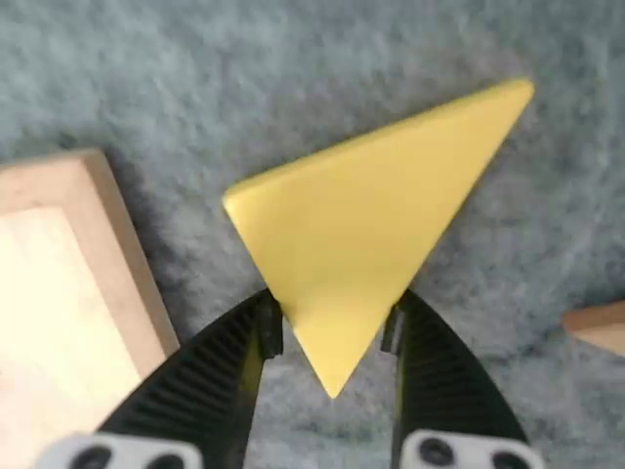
> Report the depth value at the spot at (233, 246).
approx. 113 millimetres
> At what distance from the camera does the yellow triangle at pixel (371, 216) appear?
approx. 101 millimetres
> How far off is the spot at (196, 212) from whoever took this picture?
approx. 109 millimetres
> depth from camera for the spot at (455, 447)
approx. 72 millimetres
> Give me the range from the camera to the spot at (429, 127).
approx. 94 millimetres
> What distance is there between the yellow triangle at pixel (371, 216) and the spot at (196, 212)?
approx. 43 millimetres
